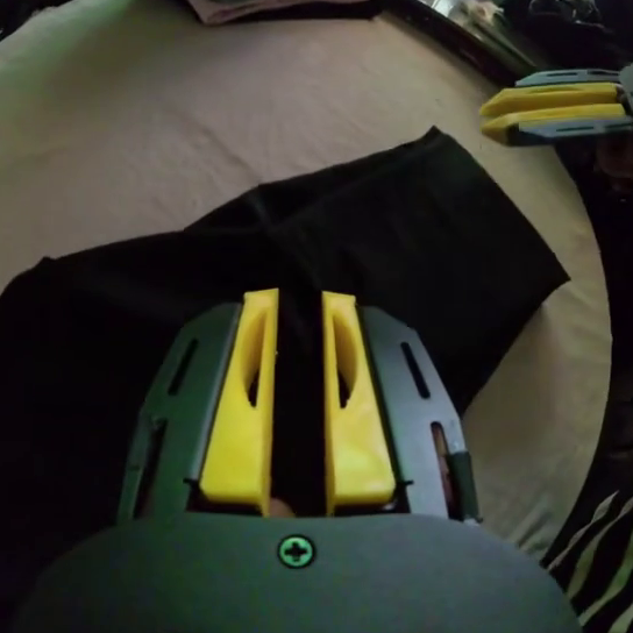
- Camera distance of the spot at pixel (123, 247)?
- 20.8cm
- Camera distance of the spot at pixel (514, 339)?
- 30.4cm
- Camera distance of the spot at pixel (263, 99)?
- 32.7cm
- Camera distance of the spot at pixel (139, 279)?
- 21.1cm
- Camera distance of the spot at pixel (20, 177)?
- 24.0cm
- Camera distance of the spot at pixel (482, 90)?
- 44.4cm
